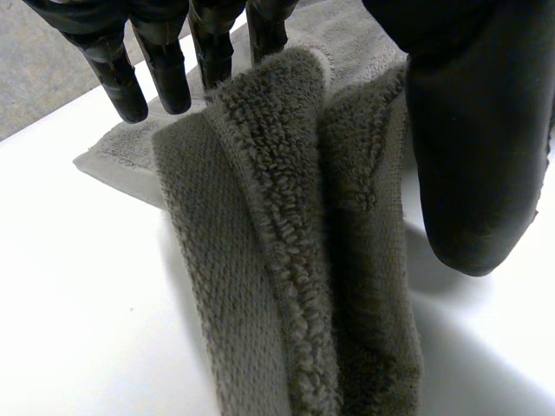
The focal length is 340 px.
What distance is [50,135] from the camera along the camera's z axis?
1.636ft

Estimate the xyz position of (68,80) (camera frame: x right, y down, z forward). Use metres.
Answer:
(-0.366, -0.229, 0.590)

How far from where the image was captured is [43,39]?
0.550 m

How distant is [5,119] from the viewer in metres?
0.571

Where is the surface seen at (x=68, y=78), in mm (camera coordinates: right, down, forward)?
(-366, -232, 589)

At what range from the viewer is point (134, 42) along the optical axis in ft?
2.002

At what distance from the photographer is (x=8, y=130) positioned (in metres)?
0.578

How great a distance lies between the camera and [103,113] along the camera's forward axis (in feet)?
1.609

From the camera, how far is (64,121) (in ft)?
1.714

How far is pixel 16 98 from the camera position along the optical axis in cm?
56.6

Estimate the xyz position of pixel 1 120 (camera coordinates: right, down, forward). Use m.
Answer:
(-0.467, -0.152, 0.569)

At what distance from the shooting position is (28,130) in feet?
1.813
